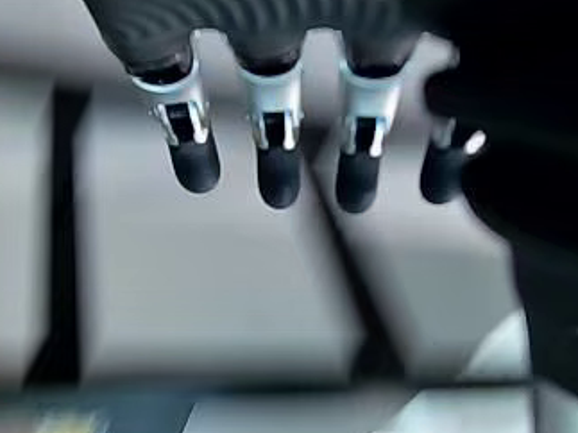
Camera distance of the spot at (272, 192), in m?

0.169

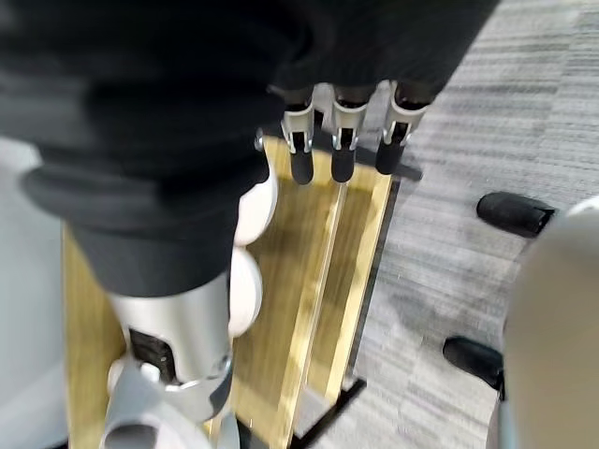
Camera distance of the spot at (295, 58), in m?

0.061

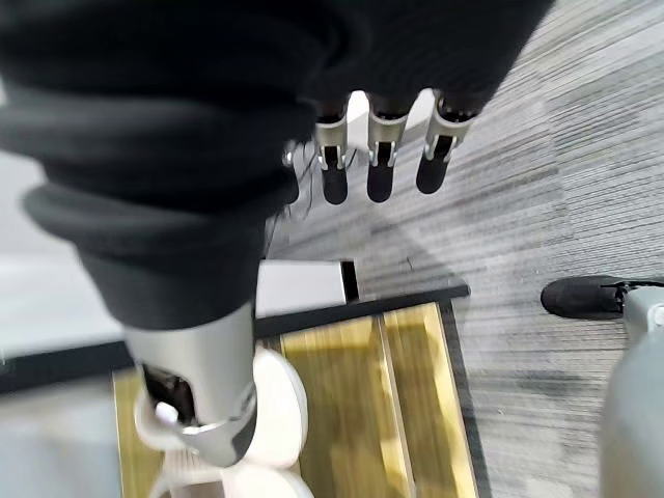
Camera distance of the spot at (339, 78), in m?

0.067

